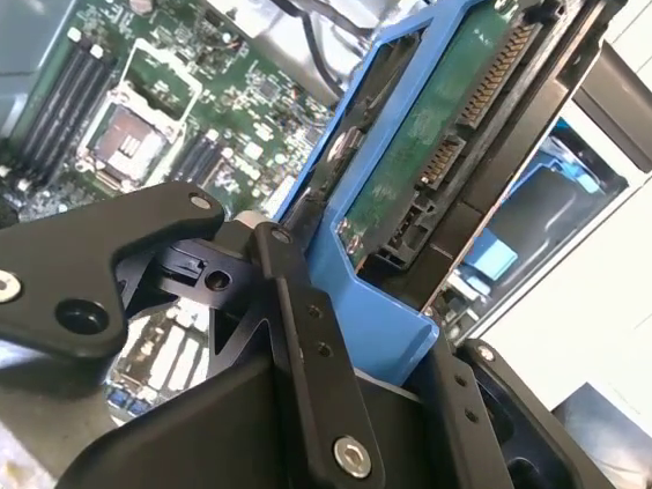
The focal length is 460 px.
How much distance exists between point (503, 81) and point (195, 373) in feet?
1.46

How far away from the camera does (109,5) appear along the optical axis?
40.0cm

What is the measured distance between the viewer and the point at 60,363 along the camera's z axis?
2.41 inches

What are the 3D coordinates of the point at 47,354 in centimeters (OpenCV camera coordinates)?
(-3.7, 1.5, 6.0)

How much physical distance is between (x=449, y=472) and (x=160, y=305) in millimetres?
69

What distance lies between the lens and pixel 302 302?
0.09m

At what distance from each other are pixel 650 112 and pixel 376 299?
286mm

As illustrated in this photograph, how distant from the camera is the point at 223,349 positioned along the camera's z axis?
104 millimetres

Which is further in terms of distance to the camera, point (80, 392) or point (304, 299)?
point (304, 299)

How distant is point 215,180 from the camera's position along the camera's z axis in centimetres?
45.8

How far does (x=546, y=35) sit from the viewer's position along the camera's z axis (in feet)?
0.35

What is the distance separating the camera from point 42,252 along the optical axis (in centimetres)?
7.3

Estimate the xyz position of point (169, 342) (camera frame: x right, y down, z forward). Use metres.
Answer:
(-0.168, 0.106, 0.488)

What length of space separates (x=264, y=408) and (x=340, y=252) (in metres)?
0.05

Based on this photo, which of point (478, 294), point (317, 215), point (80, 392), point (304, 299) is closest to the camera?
point (80, 392)

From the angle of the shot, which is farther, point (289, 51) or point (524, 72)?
point (289, 51)

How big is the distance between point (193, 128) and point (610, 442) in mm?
1014

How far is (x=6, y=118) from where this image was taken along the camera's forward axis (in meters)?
0.42

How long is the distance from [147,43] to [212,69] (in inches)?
2.40

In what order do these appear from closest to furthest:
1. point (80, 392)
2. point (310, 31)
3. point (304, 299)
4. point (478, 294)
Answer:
point (80, 392) < point (304, 299) < point (478, 294) < point (310, 31)

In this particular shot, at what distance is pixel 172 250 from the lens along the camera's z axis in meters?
0.10

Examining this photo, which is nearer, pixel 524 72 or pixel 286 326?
pixel 286 326

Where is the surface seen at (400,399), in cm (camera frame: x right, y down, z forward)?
(1.6, 3.3, 9.7)
